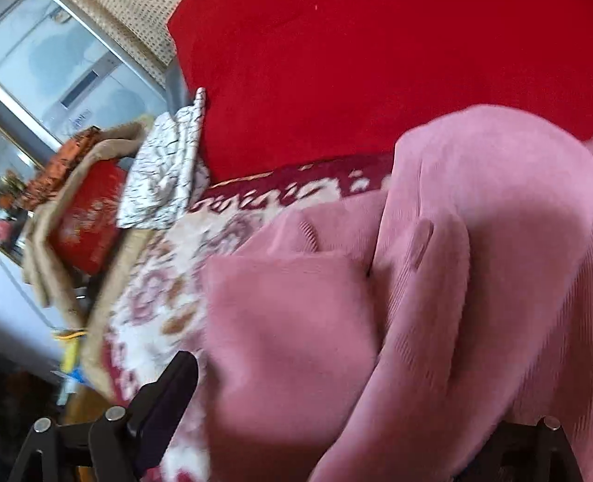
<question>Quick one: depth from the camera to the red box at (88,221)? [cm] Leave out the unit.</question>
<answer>61.3</answer>
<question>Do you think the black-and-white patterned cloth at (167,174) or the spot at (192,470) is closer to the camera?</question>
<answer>spot at (192,470)</answer>
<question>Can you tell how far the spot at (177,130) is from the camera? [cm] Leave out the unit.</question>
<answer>62.2</answer>
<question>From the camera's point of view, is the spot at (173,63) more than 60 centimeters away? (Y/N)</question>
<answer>Y</answer>
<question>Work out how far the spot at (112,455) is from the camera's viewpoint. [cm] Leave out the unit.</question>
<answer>4.5</answer>
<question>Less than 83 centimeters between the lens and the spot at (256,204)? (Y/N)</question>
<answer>Y</answer>
